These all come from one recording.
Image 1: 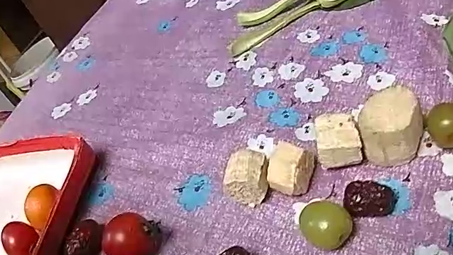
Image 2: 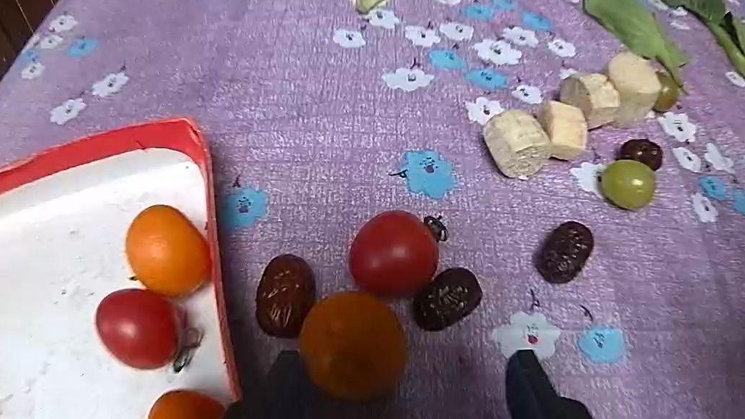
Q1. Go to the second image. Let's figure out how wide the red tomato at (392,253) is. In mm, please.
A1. approx. 33 millimetres

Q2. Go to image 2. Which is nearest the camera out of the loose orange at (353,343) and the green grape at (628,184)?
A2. the loose orange

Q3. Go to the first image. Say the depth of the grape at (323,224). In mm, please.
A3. approx. 207 millimetres

